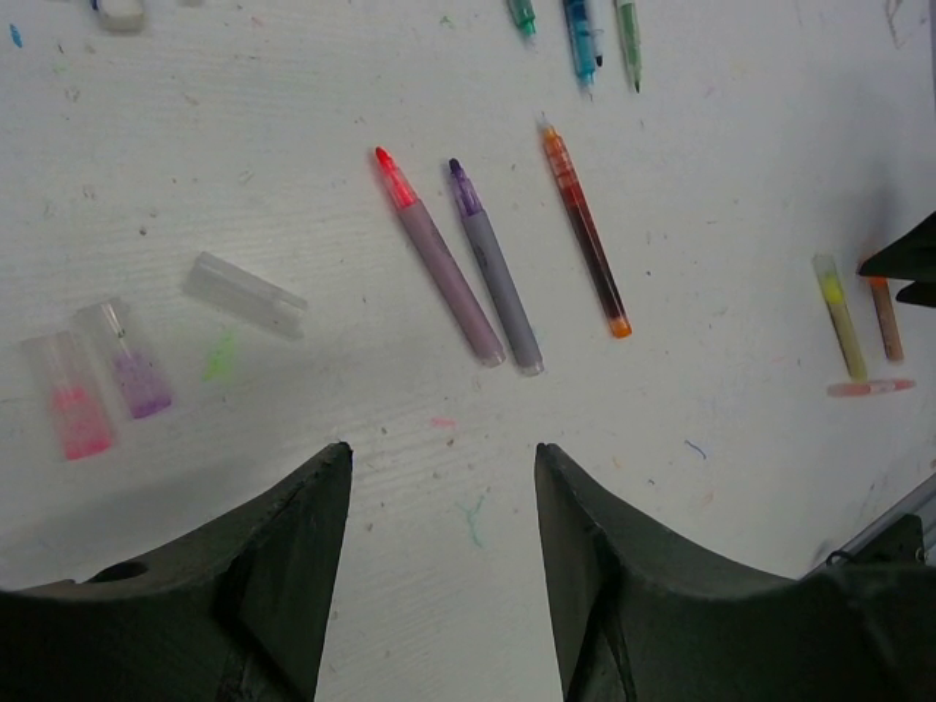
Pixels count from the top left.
[INFO] the orange pen at (563, 171) side relative to gripper (left/right): Right.
[INFO] lateral gap from the gripper to the purple-grey pen at (478, 230): Right by 1.0 centimetres.
[INFO] end effector to the purple-grey pen at (478, 230) axial: 13.0 centimetres.
[INFO] jaw tips to the orange pen at (563, 171) forward along the tool axis: 17.6 centimetres.
